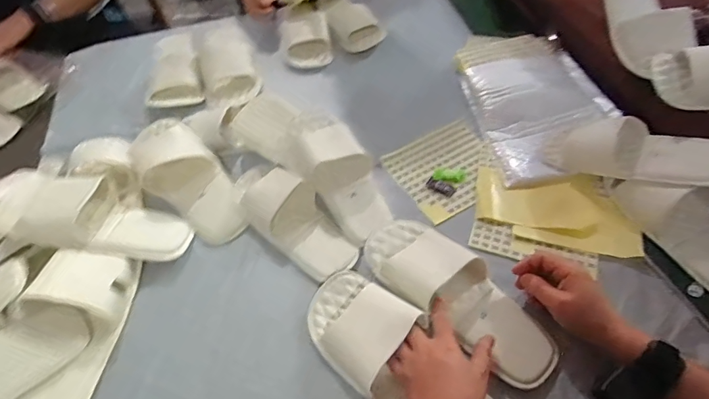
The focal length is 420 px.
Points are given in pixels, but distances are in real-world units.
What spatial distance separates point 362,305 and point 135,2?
1338 mm

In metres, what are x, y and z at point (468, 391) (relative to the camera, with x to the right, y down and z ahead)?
(0.114, 0.192, 0.425)

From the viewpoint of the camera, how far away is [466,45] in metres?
0.861

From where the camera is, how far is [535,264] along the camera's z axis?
0.525 meters

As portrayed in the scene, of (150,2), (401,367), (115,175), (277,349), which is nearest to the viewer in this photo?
(401,367)

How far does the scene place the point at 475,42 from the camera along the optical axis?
2.836ft

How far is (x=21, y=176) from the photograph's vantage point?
0.644 metres

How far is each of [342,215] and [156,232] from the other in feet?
0.917

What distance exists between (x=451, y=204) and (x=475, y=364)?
26.5 centimetres

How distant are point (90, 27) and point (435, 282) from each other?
48.44 inches

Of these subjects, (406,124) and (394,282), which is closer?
(394,282)

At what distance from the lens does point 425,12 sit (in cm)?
94.7

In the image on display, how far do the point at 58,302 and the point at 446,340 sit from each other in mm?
473

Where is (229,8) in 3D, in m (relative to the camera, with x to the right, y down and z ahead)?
(-0.702, -1.067, 2.379)

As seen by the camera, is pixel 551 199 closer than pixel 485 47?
Yes

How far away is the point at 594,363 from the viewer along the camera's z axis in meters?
0.494

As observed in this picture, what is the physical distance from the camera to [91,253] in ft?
1.913

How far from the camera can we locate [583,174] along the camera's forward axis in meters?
0.648

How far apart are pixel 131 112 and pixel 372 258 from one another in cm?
71.6

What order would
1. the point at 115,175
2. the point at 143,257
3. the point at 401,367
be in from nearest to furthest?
the point at 401,367 → the point at 143,257 → the point at 115,175

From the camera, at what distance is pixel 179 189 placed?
26.18 inches

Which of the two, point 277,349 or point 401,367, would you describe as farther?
point 277,349

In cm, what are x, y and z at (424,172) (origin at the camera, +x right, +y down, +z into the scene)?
(11.5, -4.4, 69.4)
